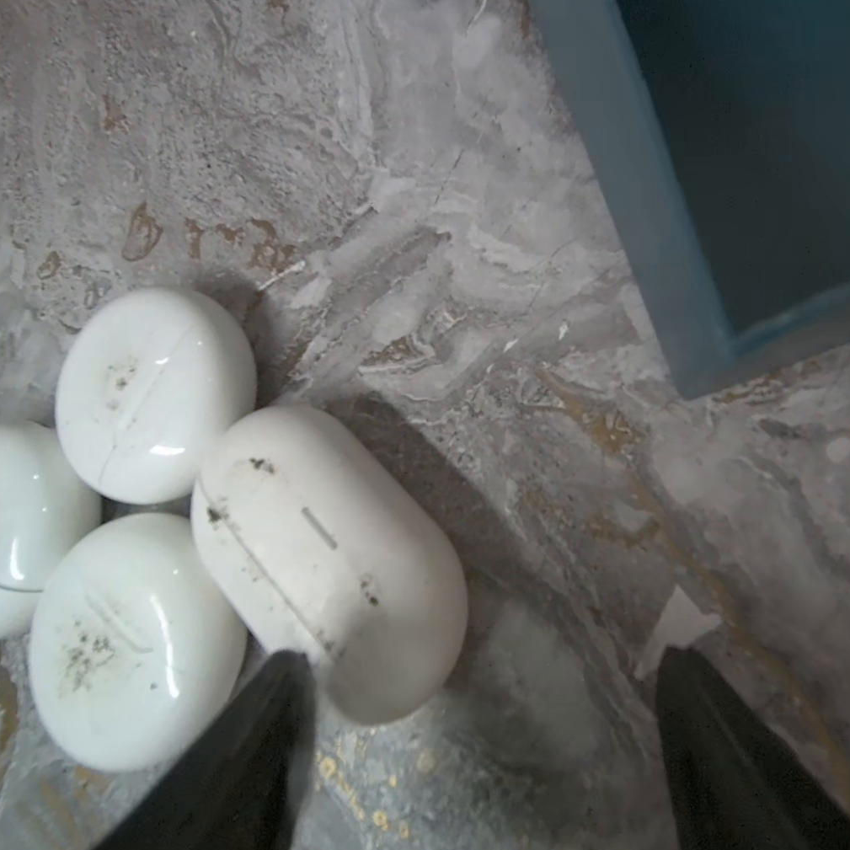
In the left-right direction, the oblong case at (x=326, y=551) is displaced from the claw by 31 millimeters to the left.
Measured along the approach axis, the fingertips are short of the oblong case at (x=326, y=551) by 17 millimeters.
